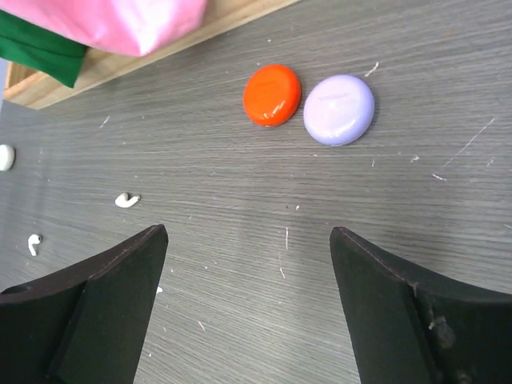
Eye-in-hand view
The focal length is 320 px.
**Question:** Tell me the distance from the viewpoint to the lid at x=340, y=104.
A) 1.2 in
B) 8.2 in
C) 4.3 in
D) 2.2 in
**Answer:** B

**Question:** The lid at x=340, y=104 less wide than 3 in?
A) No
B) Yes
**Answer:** B

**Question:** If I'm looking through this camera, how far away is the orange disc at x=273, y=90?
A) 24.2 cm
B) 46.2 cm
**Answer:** A

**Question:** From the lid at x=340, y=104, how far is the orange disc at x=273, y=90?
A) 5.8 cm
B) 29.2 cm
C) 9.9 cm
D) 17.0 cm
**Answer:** A

